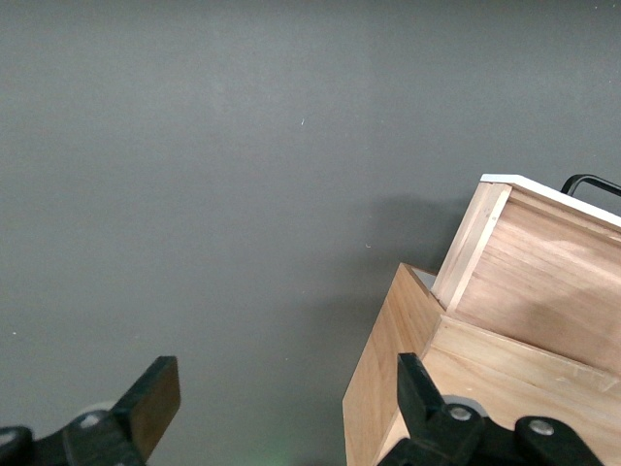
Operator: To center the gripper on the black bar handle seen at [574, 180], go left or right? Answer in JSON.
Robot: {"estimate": "right"}
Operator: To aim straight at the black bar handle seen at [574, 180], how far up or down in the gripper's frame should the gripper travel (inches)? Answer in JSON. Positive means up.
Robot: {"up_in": 4.0}
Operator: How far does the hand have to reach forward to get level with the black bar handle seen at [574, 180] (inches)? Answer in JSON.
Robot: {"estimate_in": 9.4}
